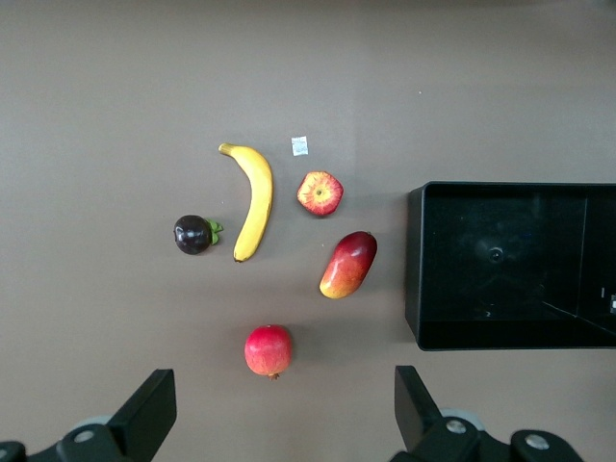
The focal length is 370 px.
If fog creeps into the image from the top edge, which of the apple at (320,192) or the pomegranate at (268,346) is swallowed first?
The apple.
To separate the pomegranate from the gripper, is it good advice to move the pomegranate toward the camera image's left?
Yes.
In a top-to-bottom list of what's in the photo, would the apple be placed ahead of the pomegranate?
Yes.
